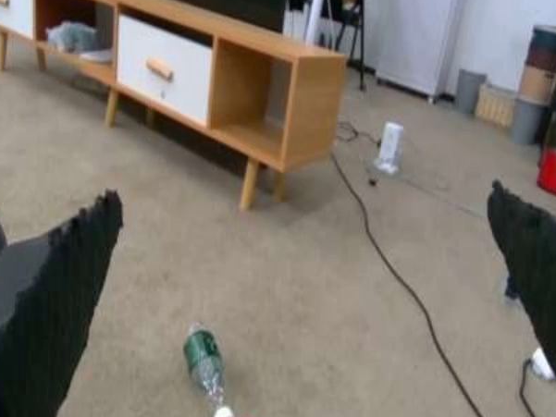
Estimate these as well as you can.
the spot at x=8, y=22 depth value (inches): 75
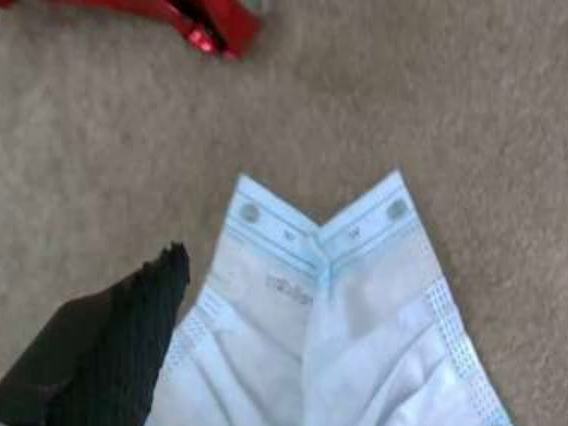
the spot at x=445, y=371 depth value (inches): 6
